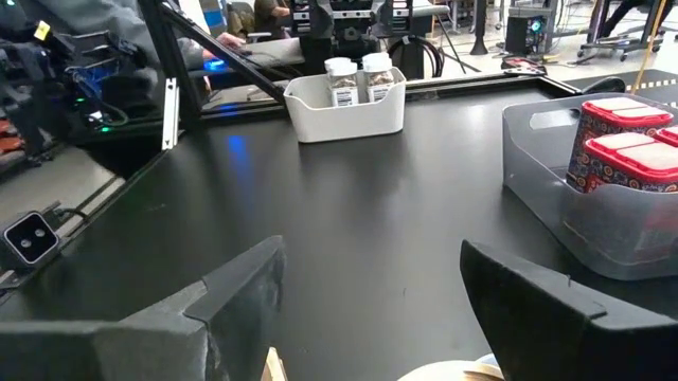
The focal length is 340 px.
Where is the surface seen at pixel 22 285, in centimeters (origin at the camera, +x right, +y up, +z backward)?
(-31.8, -9.0, -33.8)

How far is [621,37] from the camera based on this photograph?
354.1cm

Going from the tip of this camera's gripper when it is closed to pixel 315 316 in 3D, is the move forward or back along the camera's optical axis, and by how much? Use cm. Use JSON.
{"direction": "forward", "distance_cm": 15.1}

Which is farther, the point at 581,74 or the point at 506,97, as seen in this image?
the point at 581,74

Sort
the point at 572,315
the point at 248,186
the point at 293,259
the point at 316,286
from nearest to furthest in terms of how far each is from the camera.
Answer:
the point at 572,315, the point at 316,286, the point at 293,259, the point at 248,186

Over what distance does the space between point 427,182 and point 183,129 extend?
1.858 feet

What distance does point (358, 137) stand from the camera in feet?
1.869

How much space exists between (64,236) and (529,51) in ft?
14.279

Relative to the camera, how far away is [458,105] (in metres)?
0.660

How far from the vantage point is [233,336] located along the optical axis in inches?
2.75

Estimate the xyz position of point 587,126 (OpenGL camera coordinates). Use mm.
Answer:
(248, 69, -348)

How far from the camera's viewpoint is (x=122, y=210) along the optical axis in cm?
45.2

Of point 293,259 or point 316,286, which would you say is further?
point 293,259

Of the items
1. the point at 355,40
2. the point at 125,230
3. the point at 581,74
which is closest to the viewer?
the point at 125,230

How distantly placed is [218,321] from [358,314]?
8.18 inches

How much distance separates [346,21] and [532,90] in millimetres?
418

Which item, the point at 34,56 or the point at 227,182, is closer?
the point at 227,182

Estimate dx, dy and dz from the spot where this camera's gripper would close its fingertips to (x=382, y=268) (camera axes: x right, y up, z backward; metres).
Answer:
(0.023, -0.045, -0.188)

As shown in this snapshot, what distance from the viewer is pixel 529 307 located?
0.239ft

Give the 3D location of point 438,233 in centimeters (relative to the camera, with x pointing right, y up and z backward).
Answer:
(9.0, -3.8, -33.1)

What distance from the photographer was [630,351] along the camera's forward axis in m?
0.050

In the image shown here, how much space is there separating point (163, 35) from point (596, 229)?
755 millimetres

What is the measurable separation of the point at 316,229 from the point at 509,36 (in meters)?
4.210

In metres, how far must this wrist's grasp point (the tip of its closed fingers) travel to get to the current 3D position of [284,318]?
0.181

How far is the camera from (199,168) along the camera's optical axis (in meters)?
0.540

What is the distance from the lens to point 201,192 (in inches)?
18.42

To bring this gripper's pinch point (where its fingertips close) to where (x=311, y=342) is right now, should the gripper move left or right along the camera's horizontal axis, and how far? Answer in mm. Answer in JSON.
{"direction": "left", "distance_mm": 33}
